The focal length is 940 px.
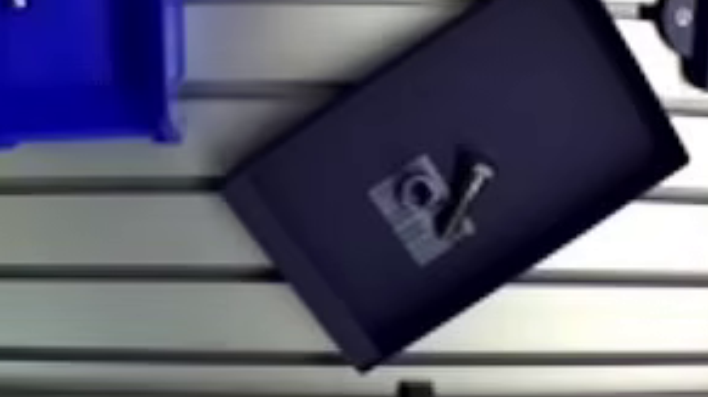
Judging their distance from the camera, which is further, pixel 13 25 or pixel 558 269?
pixel 558 269

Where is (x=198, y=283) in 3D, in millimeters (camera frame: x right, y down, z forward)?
(-84, 46, 502)

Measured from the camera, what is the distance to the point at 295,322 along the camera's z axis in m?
0.509

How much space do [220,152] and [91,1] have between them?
10.4cm

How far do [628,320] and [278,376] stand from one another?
204 mm

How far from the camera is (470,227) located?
0.491 meters

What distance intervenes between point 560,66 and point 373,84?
102 mm

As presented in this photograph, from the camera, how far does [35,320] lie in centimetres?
50.2

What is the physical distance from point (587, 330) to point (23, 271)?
1.056 ft

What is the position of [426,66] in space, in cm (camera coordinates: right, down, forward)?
(3.7, -6.7, 47.1)

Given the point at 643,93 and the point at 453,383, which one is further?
the point at 453,383

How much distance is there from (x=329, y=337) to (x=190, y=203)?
0.101 m

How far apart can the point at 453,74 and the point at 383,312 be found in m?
0.134

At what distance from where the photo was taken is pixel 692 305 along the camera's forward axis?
0.519 meters

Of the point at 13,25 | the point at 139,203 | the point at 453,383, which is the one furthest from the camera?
the point at 453,383

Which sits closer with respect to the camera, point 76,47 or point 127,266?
point 76,47

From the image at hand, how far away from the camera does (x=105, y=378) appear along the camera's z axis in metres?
0.515

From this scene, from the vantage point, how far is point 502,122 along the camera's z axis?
1.576 feet

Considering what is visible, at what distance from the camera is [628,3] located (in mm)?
478

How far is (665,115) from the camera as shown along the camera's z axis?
45.8 cm

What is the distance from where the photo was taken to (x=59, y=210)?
1.593 feet

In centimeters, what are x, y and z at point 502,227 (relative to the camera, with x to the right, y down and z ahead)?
(7.9, 1.5, 49.5)

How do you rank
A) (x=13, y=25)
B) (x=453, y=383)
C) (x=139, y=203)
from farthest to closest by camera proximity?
(x=453, y=383), (x=139, y=203), (x=13, y=25)
